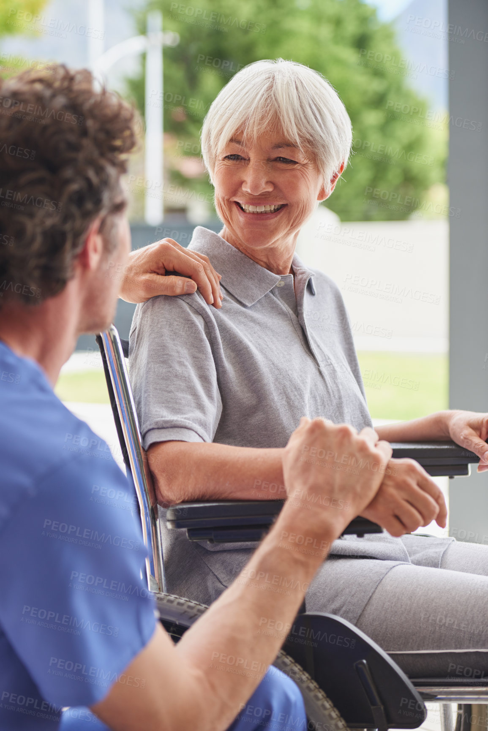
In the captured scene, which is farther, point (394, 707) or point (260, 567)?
point (394, 707)

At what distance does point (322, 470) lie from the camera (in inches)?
35.6

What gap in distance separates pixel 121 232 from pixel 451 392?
1.89 meters

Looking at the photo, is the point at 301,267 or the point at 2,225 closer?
the point at 2,225

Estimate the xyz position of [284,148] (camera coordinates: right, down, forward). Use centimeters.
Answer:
(9, -47, 149)

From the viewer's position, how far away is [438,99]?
23484 mm

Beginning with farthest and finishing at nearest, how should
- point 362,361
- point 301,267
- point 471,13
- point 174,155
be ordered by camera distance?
point 174,155 → point 362,361 → point 471,13 → point 301,267

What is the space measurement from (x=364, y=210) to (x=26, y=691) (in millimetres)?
21174

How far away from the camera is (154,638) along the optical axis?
2.20 ft

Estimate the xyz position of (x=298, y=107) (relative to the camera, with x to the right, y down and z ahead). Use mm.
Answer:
(117, -548, 1460)

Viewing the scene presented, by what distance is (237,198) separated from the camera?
1.53m

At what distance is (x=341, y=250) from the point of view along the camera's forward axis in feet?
46.8

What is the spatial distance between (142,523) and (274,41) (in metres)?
21.0

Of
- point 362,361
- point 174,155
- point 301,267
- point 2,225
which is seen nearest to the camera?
point 2,225

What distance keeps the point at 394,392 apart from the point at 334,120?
10.8 meters

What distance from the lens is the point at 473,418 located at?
1.48 metres

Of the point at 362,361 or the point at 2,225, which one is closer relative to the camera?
the point at 2,225

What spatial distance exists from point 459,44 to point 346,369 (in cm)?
145

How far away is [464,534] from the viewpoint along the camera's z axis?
8.06 feet

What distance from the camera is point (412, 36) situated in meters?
25.2

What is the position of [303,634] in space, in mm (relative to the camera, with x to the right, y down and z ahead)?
(90, 407, 1039)

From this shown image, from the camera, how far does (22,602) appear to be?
63 cm

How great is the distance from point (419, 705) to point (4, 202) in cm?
88
